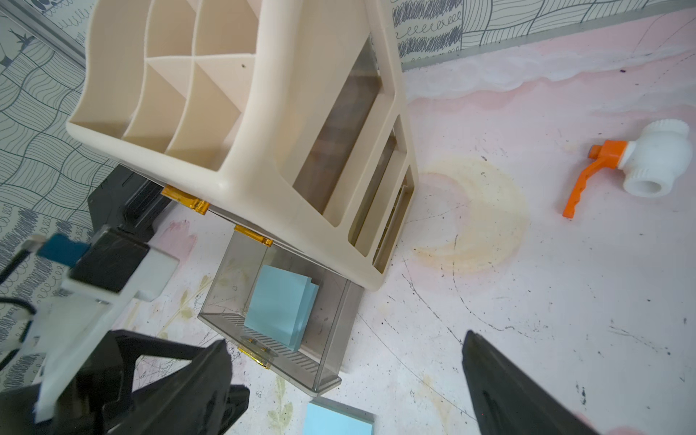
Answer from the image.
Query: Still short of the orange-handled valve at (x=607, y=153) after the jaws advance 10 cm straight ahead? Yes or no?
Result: yes
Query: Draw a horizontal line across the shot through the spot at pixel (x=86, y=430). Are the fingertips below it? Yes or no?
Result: No.
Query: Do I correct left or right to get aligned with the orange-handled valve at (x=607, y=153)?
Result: Going by the photo, right.
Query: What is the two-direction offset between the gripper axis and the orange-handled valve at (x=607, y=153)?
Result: The gripper should go 27.6 cm to the right and 2.6 cm up.
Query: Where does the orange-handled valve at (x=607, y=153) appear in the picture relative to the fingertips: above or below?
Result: In the picture, the orange-handled valve at (x=607, y=153) is above the fingertips.
